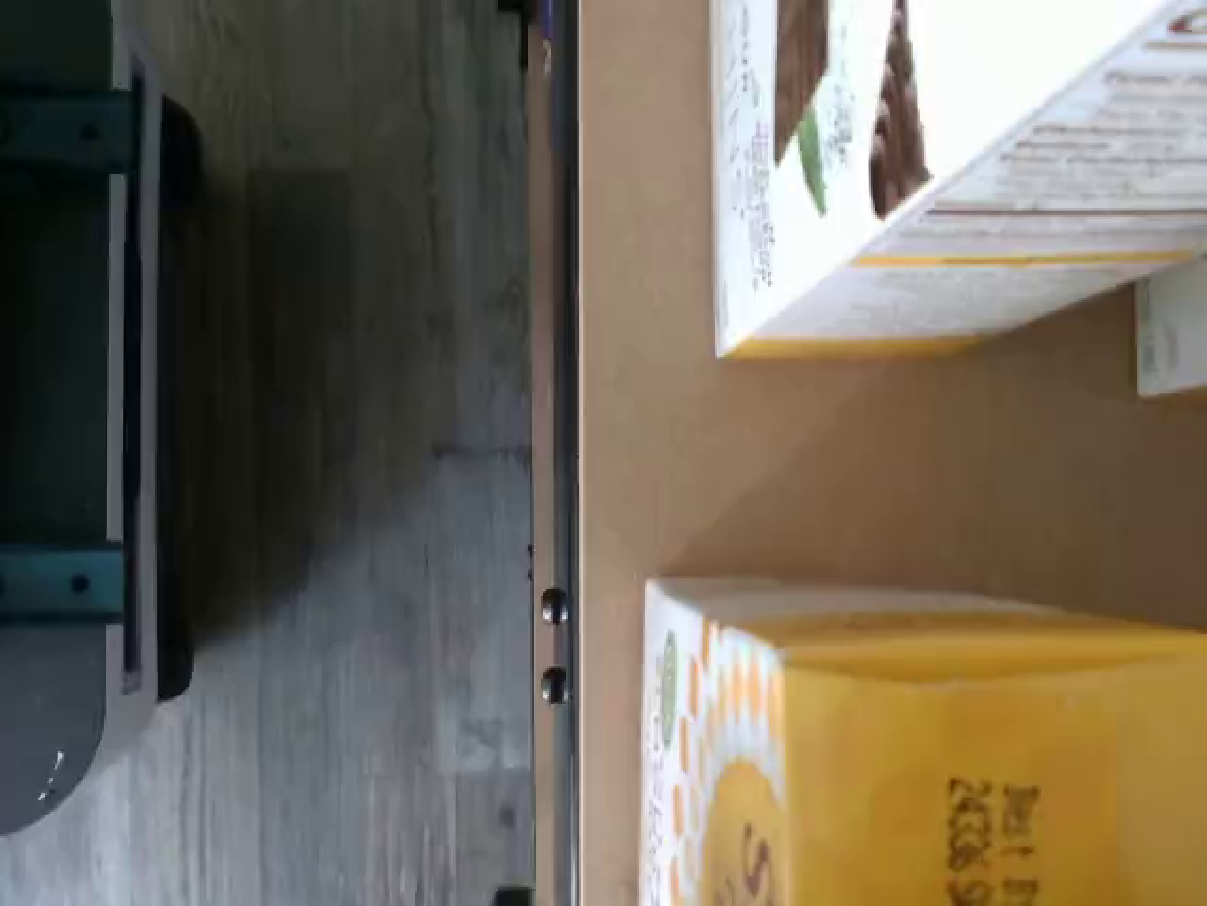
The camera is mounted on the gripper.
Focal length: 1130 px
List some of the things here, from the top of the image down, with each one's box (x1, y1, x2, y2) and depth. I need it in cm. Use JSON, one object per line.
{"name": "white cardboard box", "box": [711, 0, 1207, 355], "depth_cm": 12.8}
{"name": "yellow cardboard box", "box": [641, 579, 1207, 906], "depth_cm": 11.0}

